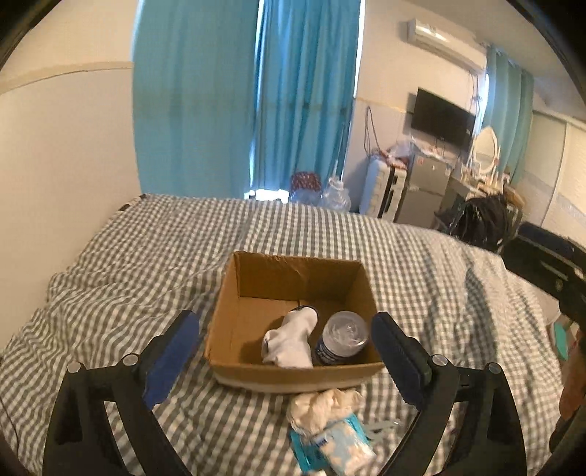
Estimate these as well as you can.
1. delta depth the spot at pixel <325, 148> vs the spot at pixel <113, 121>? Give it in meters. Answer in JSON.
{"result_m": 1.603}
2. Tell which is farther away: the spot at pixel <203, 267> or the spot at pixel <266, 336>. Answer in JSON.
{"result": "spot at pixel <203, 267>"}
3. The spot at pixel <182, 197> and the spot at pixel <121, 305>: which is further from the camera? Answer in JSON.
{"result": "spot at pixel <182, 197>"}
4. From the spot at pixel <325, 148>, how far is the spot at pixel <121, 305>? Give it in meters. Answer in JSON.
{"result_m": 2.149}
